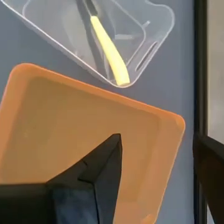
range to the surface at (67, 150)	0.34 metres
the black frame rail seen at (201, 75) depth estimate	0.37 metres
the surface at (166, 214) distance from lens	0.39 metres
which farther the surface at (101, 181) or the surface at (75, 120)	the surface at (75, 120)
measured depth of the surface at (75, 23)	0.33 metres
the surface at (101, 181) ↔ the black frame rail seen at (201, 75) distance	0.36 metres
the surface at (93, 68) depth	0.34 metres
